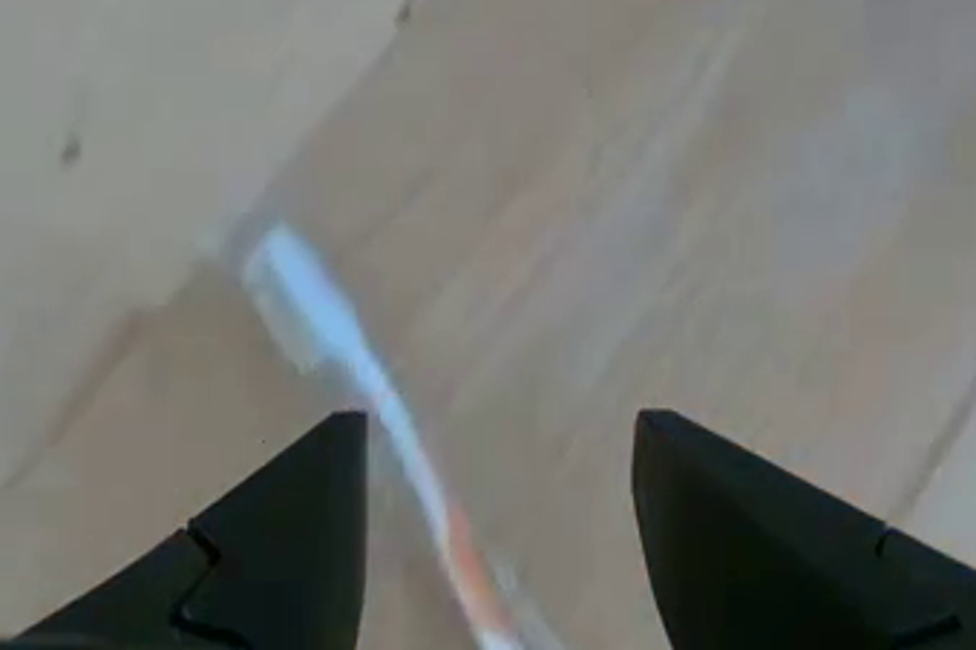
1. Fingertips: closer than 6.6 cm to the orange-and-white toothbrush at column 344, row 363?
No
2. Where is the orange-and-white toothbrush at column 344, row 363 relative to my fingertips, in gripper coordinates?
2.6 cm to the left; 3.6 cm down; 9.8 cm forward
